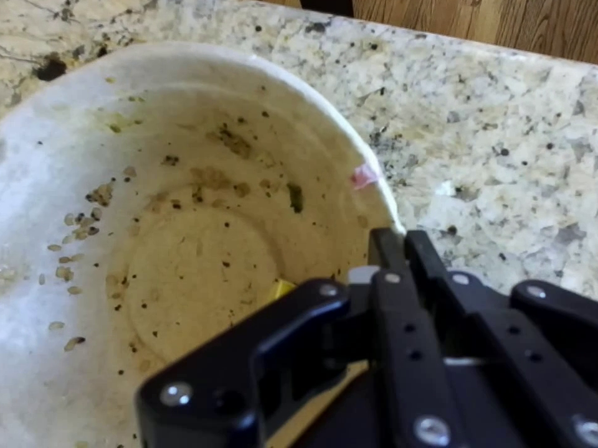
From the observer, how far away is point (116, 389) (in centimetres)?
20.4

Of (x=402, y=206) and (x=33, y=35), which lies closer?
(x=402, y=206)

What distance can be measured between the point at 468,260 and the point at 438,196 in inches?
1.40

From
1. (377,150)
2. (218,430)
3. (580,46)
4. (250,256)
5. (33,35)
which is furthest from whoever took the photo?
(580,46)

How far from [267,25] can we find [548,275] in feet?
0.661

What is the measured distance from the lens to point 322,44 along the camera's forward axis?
0.833 ft

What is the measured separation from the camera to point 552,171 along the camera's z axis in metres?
0.224

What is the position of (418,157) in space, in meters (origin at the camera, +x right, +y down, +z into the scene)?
(0.063, -0.035, 0.237)

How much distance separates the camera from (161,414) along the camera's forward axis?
8.0 centimetres

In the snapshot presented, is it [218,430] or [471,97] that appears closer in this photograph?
[218,430]

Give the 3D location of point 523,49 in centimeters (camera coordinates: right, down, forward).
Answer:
(56.7, -44.2, 113.0)

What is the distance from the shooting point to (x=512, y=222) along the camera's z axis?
224 mm

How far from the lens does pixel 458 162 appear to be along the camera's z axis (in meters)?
0.233

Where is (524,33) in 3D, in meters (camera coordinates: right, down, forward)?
(0.572, -0.485, 1.135)

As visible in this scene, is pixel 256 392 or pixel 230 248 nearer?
pixel 256 392

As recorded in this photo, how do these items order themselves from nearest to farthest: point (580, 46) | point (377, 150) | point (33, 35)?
point (377, 150) < point (33, 35) < point (580, 46)

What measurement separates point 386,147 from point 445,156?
0.031 m

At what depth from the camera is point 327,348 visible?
12.2cm

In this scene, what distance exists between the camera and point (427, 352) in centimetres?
8.9

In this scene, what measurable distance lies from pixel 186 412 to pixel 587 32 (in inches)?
53.78

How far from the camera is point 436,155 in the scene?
0.235m

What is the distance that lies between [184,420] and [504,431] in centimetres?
5.5
